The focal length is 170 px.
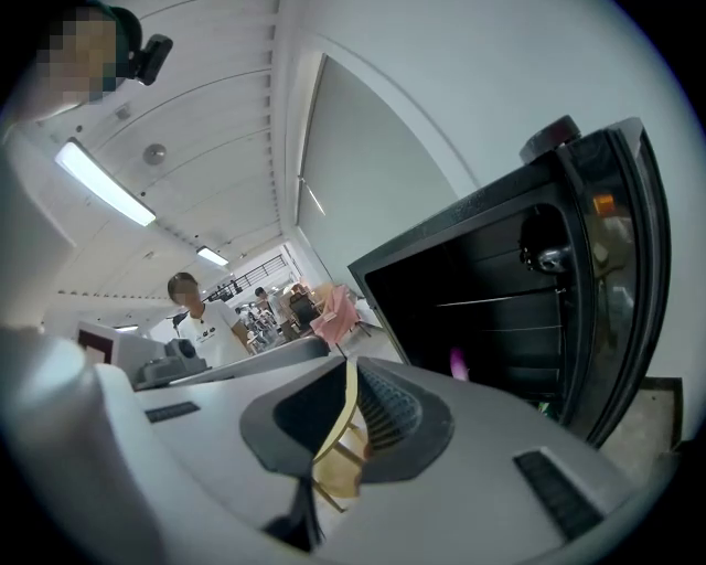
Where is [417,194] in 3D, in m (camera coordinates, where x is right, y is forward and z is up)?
(0.406, 0.917, 0.503)

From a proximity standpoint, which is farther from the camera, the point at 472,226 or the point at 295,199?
the point at 295,199

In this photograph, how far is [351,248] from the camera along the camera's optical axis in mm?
2071

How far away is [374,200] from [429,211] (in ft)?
1.670

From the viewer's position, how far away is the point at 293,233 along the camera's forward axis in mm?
3823

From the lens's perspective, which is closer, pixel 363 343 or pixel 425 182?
pixel 425 182

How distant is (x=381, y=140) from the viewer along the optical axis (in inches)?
34.59

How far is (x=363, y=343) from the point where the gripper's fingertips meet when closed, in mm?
2314

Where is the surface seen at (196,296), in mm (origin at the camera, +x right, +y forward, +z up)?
(-923, 780, -116)

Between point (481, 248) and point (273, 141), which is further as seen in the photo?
point (273, 141)

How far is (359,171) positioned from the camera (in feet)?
3.987

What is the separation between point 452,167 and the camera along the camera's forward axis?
0.543 metres

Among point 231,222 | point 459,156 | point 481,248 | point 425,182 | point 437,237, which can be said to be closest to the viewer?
point 437,237

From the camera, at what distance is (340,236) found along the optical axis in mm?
2162

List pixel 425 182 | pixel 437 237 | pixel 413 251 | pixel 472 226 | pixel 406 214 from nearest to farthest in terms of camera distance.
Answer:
pixel 472 226 → pixel 437 237 → pixel 413 251 → pixel 425 182 → pixel 406 214

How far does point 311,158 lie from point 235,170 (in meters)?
1.023

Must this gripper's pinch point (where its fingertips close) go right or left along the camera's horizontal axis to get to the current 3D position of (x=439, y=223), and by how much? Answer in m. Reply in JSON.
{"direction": "right", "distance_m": 0.107}

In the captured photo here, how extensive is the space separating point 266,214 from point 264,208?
0.908ft

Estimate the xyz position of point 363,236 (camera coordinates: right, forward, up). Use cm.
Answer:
(12.7, 169.1, 41.8)

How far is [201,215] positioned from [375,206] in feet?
8.253

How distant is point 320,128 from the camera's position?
49.64 inches

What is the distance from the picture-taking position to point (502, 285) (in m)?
0.380

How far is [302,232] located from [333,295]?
196.7 cm

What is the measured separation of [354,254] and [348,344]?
1394mm

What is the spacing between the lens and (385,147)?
88.7cm

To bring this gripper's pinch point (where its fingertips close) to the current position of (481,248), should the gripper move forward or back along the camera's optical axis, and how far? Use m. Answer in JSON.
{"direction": "forward", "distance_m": 0.286}

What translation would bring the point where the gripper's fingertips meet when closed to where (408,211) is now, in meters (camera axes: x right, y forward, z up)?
(0.394, 0.937, 0.495)
